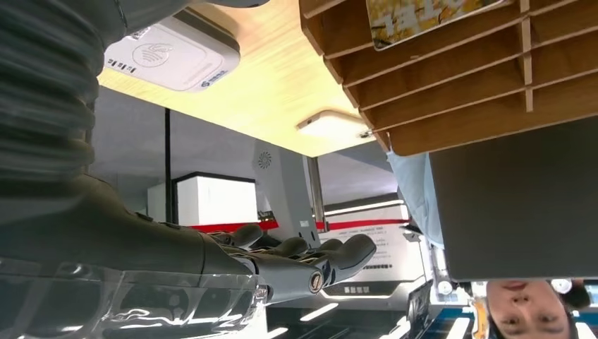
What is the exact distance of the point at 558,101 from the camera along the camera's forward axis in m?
0.199

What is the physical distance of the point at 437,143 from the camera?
235 mm

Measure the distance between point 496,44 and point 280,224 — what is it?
137.6 centimetres

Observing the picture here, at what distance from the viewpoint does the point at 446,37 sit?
172mm

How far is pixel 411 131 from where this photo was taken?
0.802 feet

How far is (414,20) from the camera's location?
0.137 metres

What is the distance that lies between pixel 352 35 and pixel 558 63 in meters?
0.125

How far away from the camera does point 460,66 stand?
18.9 centimetres

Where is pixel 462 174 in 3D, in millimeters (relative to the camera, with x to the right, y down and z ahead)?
(145, 1, 265)

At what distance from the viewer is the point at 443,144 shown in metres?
0.232

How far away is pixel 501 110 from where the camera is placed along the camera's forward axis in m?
0.215

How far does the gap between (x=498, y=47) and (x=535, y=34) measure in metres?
0.018

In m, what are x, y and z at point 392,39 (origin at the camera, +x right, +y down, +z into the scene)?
(0.044, -0.063, 0.142)

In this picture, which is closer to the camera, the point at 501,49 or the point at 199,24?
the point at 501,49

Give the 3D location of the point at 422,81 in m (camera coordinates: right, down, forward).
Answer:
(0.082, -0.061, 0.200)

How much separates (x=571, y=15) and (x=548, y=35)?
0.013m

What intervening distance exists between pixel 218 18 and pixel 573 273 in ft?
1.121

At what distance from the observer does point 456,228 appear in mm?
261

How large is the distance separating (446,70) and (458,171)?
4.31 inches

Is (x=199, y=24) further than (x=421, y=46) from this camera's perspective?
Yes
